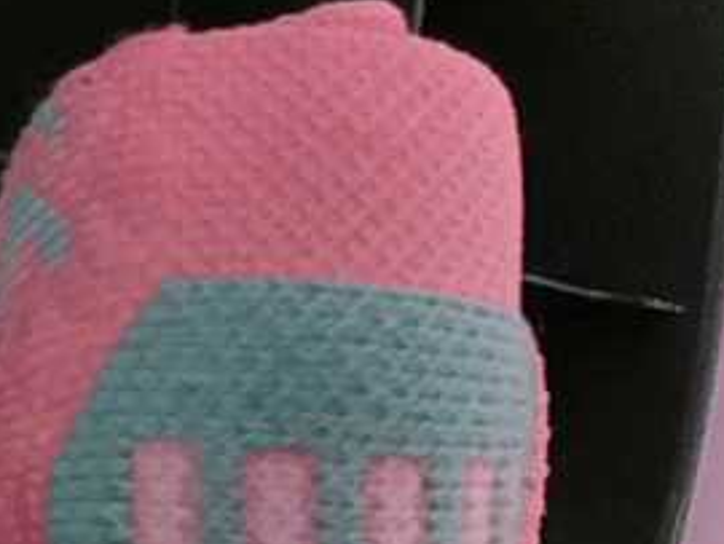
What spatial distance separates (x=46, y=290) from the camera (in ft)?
0.203

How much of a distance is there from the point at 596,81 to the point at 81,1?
0.314 feet

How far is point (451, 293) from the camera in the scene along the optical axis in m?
0.062

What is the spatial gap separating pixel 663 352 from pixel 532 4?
0.075 m

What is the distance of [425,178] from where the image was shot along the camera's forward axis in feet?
0.207

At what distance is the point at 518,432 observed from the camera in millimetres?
65

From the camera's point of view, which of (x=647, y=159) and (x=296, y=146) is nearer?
(x=296, y=146)

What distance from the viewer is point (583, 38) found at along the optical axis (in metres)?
0.172

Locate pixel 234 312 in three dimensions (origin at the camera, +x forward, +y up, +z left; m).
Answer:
(0.059, -0.003, 0.008)

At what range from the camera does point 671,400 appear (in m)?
0.150

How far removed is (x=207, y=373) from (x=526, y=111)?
5.35 inches

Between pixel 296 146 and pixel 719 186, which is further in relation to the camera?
pixel 719 186

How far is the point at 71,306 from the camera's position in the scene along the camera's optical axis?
0.061 m

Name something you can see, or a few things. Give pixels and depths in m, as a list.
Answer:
- pink sock (248, 534): 0.055 m

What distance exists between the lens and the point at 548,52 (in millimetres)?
178

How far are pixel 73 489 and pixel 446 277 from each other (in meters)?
0.029

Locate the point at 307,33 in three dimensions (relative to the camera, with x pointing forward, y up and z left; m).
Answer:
(0.064, 0.017, 0.004)

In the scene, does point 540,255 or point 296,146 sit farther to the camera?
point 540,255
